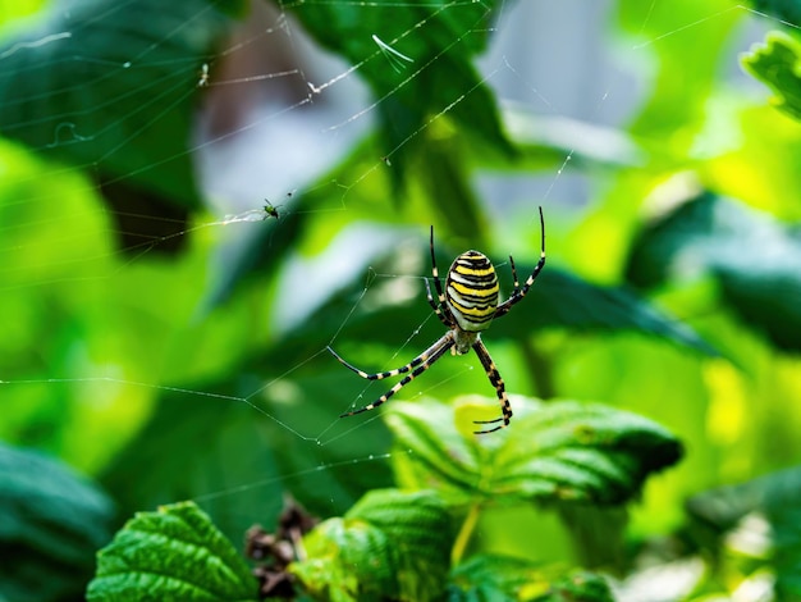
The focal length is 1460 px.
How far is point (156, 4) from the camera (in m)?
0.230
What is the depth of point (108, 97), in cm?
23.6
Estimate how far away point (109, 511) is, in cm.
20.4
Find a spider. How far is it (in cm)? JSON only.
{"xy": [461, 323], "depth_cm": 20.9}
